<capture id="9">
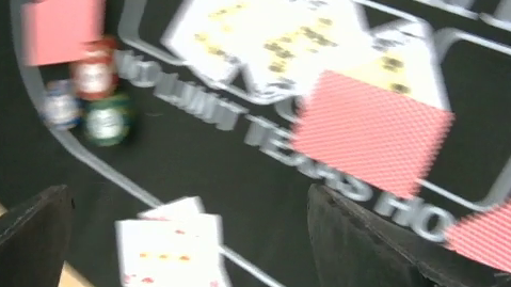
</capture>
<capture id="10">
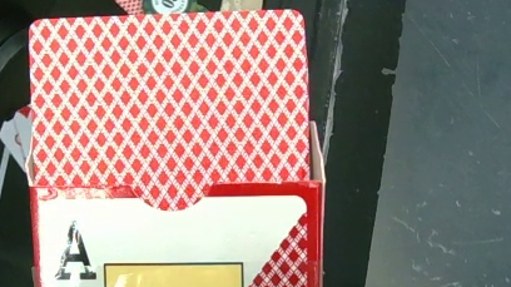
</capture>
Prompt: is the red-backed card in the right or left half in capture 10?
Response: Left

